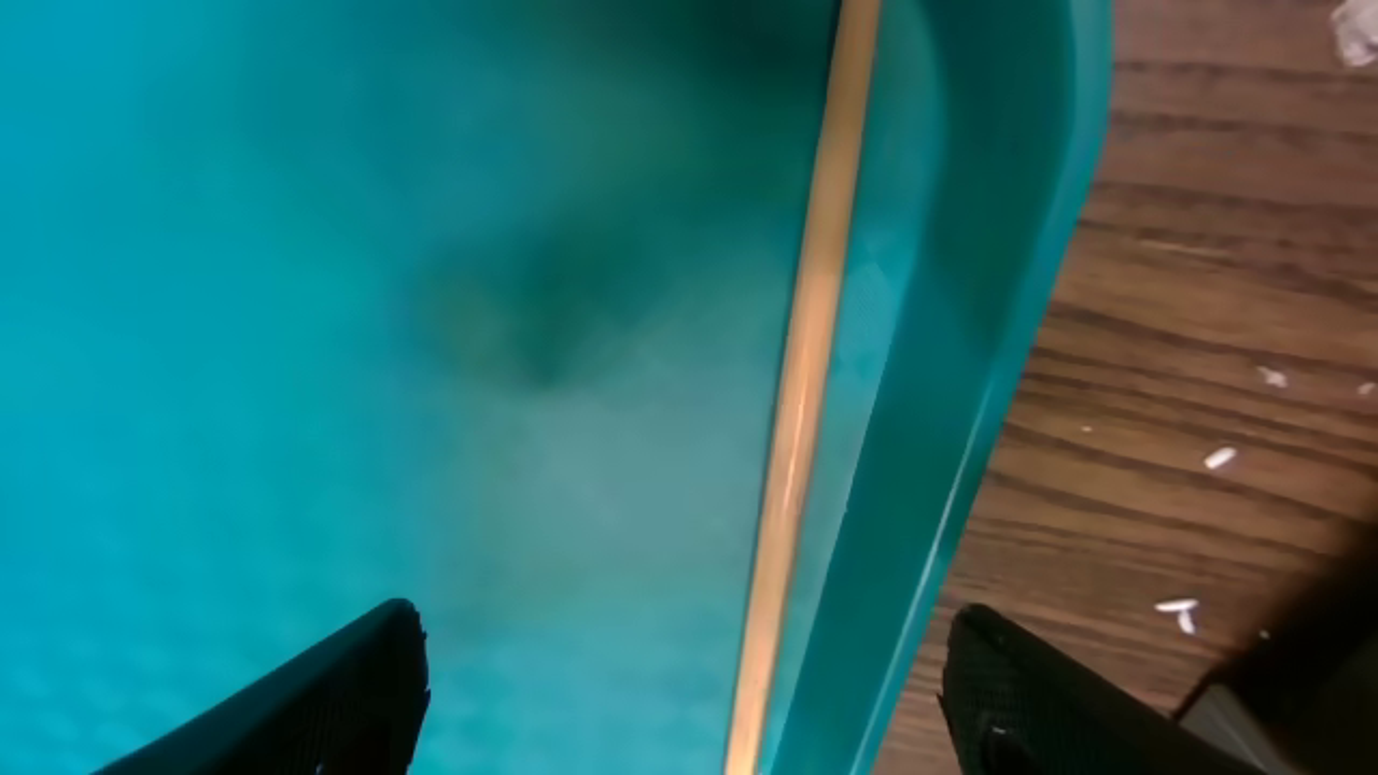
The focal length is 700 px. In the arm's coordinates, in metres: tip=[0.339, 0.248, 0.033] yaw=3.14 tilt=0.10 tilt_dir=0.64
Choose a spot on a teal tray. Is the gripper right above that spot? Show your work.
Teal tray: pixel (399, 224)
Where the gripper would land: (698, 491)
Gap right in the image ~ -0.047 m
Gap up in the image ~ 0.046 m
Image right, in the arm's axes = (cos(yaw), sin(yaw)) = (cos(3.14), sin(3.14)) = (-1.000, 0.002)
Image up, in the arm's axes = (-sin(yaw), cos(yaw)) = (-0.002, -1.000)
Move = gap right * image right + gap up * image up = -0.047 * (-1.000, 0.002) + 0.046 * (-0.002, -1.000) = (0.047, -0.046) m
Target = tip + move = (0.339, 0.248) + (0.047, -0.046) = (0.386, 0.202) m
Length of the move = sqrt(0.047**2 + (-0.046)**2) = 0.066 m
Lined up (within 0.02 m)? 0.066 >= 0.02, so no
